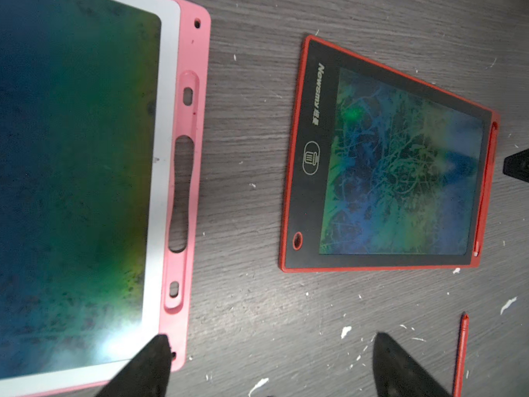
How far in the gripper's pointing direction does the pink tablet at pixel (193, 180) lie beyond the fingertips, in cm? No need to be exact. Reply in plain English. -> That'd be 7 cm.
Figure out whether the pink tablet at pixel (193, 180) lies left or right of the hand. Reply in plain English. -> Hmm, left.
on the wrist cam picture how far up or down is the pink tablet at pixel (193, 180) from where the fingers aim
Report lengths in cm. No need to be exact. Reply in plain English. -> Around 4 cm up, I think.
